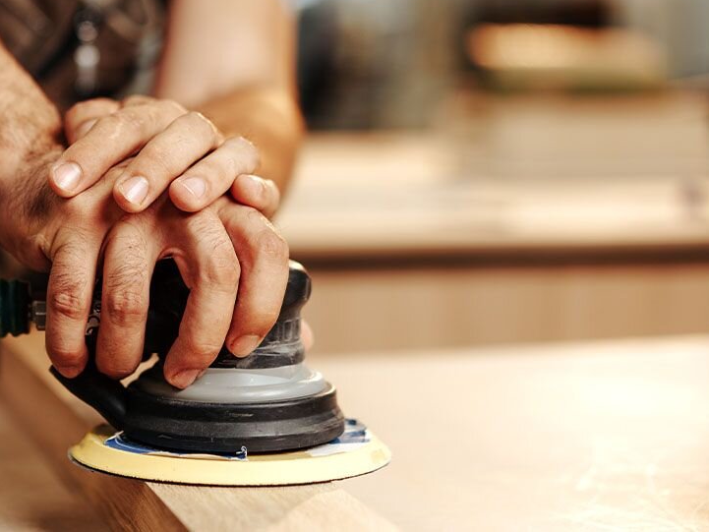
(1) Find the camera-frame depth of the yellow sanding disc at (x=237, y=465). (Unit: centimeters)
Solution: 81.9
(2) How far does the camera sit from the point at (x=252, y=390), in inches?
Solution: 33.0
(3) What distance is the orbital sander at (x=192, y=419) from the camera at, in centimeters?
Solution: 83.8
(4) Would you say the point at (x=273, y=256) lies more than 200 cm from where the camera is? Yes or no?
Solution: no
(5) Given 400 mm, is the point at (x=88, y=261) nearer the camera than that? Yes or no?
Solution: no
